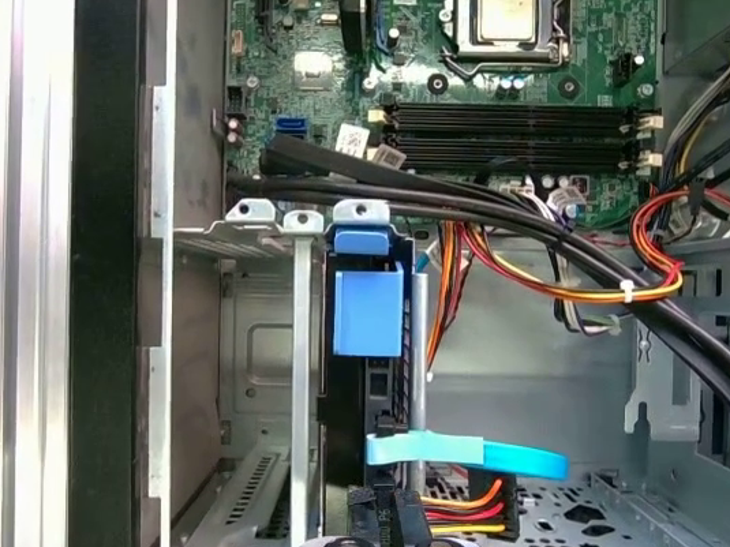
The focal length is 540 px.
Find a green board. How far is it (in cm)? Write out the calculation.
Location: (614, 2)
Edge pixels: (229, 68), (655, 68)
Apparent size = 655 - 229 = 426 px
Actual size ≈ 24.5 cm
Depth = focal length · actual size / apparent size = 540 · 24.5 / 426 = 31.1 cm
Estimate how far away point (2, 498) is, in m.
0.324
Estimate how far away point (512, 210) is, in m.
0.245
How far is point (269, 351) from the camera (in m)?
0.321
